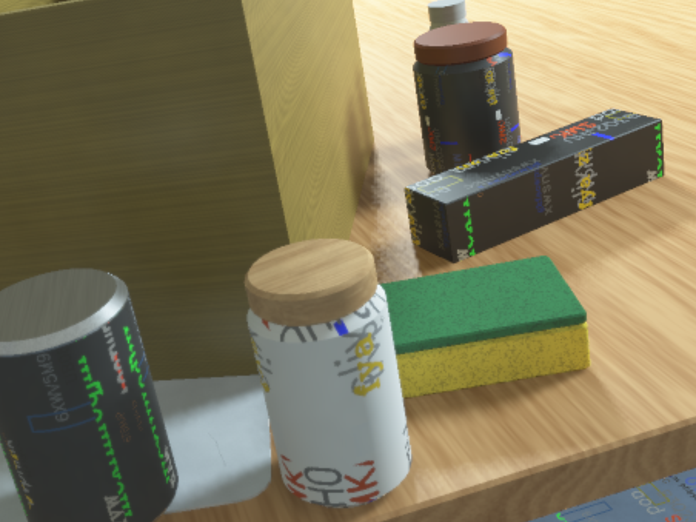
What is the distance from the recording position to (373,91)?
40.78 inches

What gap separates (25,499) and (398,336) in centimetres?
19.8

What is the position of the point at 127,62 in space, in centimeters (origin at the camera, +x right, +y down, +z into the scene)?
(-11.0, -9.9, 48.5)

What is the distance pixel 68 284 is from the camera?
440mm

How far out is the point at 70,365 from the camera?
0.402 meters

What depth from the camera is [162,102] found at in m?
0.493

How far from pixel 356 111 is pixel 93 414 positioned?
44.3 centimetres

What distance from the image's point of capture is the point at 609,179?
697 mm

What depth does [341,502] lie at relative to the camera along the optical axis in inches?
17.36

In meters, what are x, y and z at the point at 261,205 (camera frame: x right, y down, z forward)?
(-0.045, -0.029, 0.513)

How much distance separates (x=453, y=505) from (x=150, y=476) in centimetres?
13.5

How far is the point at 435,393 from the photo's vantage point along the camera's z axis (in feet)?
1.705

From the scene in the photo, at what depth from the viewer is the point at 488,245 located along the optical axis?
2.165 feet

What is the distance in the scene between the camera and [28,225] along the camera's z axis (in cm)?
53.3

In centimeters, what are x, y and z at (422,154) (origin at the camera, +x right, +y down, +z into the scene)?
(6.1, -8.9, 84.2)
